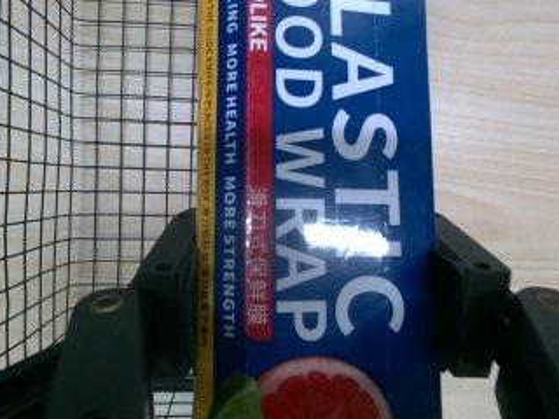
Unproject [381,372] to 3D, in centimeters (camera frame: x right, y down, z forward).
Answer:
(2.0, 3.2, 7.5)

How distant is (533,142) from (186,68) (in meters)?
0.207

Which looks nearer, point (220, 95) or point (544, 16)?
point (220, 95)

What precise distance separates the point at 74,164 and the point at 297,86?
169 mm

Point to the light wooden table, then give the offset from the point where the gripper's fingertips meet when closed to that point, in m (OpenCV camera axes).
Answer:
(535, 130), offset (0.146, -0.055, 0.115)

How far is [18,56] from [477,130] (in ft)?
0.849

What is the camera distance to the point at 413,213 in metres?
0.081

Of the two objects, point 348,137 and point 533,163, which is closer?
point 348,137

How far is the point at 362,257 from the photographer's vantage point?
0.078 meters

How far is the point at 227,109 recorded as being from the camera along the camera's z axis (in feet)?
0.260

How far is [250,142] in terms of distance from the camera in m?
0.078

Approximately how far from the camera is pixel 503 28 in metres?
0.223

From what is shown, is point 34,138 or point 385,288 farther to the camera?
point 34,138

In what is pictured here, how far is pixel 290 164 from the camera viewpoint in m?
0.078

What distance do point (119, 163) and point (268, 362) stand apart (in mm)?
169

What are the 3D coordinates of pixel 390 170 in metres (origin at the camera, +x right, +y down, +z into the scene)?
(0.023, -0.008, 0.081)

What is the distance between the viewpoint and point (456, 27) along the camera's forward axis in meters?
0.220

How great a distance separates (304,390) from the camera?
0.073m
